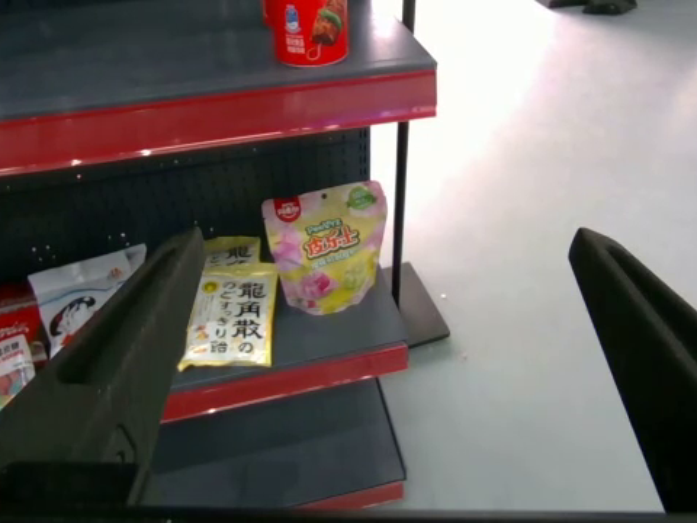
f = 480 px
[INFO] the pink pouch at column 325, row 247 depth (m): 0.69
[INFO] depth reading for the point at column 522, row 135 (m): 2.16
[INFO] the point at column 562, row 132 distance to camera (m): 2.18
